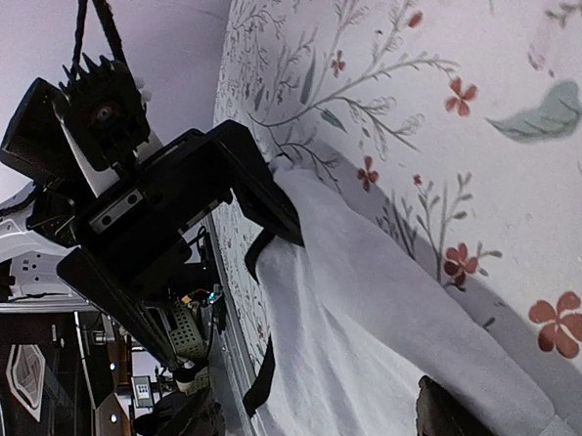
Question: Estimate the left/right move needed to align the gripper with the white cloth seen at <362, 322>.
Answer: right 16 millimeters

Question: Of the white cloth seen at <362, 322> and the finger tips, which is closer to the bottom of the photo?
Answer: the finger tips

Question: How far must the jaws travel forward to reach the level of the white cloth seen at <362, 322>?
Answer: about 30 millimeters

